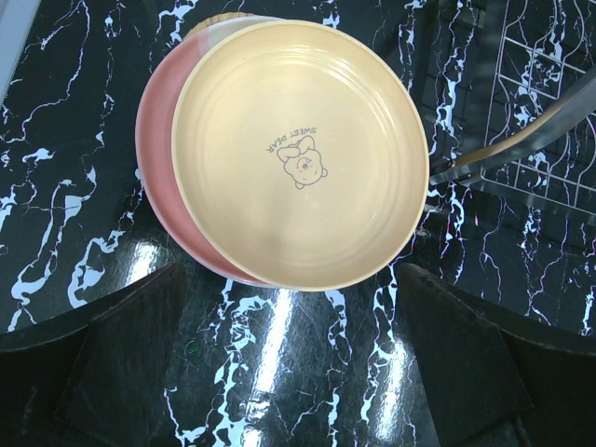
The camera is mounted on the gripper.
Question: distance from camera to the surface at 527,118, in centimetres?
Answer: approximately 42.0 cm

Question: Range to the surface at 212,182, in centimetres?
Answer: approximately 26.2 cm

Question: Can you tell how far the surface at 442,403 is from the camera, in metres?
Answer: approximately 0.107 m

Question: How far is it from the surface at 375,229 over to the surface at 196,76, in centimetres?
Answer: approximately 17.4 cm

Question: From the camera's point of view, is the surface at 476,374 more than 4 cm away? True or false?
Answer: true

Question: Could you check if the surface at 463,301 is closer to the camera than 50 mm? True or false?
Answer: false

